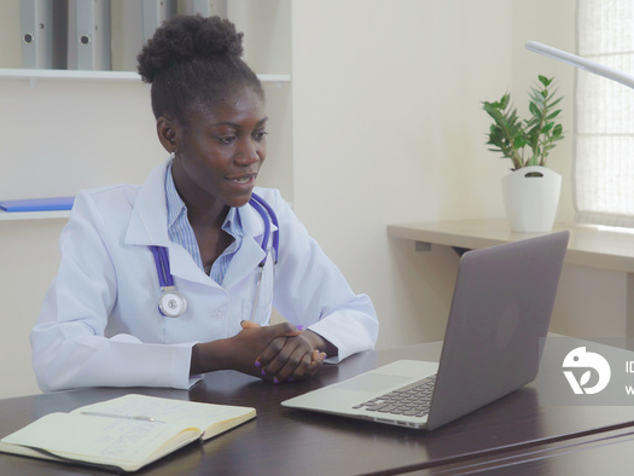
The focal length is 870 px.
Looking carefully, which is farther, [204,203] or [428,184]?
[428,184]

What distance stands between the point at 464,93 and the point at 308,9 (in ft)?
2.21

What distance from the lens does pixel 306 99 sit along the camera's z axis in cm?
281

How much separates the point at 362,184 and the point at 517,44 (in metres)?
0.82

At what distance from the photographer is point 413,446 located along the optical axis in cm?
97

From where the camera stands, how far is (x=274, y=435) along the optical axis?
3.36 ft

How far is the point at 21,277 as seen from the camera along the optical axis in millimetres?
2605

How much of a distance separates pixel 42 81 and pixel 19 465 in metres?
1.84

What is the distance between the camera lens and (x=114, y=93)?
2.70 meters

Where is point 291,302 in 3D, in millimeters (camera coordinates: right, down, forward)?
(-51, 129, 1742)

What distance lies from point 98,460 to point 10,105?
186 centimetres

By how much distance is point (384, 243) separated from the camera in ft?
9.87

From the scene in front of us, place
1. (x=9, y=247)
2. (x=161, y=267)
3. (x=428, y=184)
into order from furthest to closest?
1. (x=428, y=184)
2. (x=9, y=247)
3. (x=161, y=267)

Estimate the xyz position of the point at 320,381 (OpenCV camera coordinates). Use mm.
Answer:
(5, 212, 1291)

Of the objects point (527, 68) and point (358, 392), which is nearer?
point (358, 392)

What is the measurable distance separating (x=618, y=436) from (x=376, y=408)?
0.96 ft

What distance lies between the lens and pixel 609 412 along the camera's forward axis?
112 centimetres

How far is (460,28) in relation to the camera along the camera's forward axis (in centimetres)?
309

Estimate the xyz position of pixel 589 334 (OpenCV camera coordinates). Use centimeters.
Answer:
(90, 32, 285)

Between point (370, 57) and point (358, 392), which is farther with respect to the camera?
point (370, 57)

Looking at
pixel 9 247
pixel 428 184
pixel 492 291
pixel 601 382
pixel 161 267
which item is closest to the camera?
pixel 492 291

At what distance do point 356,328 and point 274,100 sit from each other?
1514mm

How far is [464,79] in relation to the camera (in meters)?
3.10
